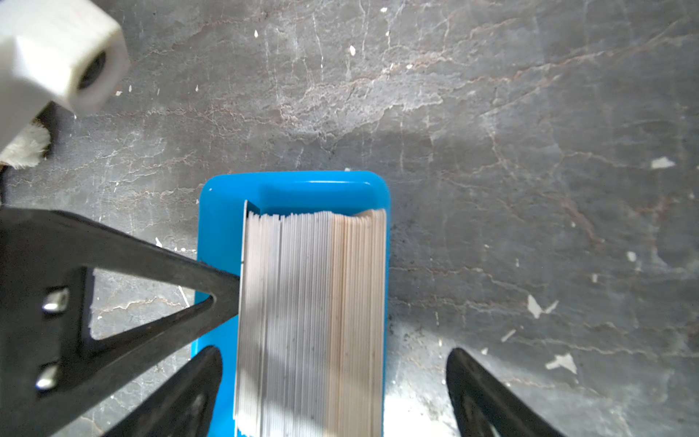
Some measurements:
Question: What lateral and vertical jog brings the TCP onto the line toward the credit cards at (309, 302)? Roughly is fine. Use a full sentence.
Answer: You point straight at the credit cards at (309, 302) after moving 1 cm left and 2 cm up.

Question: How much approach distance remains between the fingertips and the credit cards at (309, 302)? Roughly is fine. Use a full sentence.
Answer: The remaining forward travel before the fingers are even with the credit cards at (309, 302) is 1 cm.

